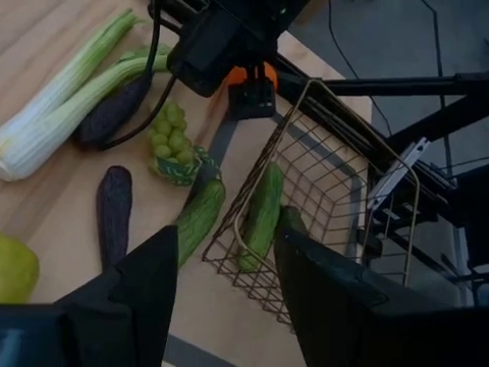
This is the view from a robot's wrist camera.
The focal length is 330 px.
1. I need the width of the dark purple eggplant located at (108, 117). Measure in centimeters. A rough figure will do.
roughly 4 cm
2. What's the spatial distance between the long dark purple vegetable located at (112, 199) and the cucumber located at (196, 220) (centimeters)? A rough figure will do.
roughly 10 cm
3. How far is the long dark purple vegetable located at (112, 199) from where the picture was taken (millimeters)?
roughly 349 mm
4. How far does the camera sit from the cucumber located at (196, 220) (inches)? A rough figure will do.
roughly 15 in
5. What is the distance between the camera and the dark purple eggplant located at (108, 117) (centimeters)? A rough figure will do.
roughly 39 cm
